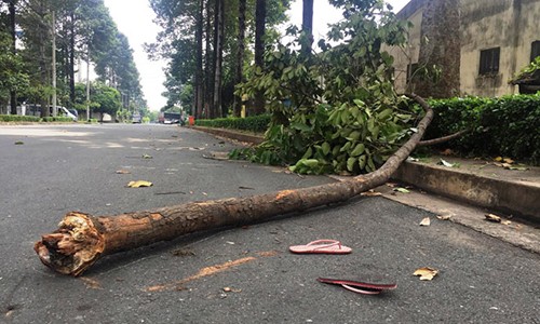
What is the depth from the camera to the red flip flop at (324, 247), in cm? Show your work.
Edges: (288, 248), (351, 248)
Real span across the line of sight ≈ 37.3 cm
Span in pixels = 351 - 288 = 63 px
Focal length ≈ 430 px
Distance from the camera = focal length · real span / span in pixels = 430 · 37.3 / 63 = 254.6 cm
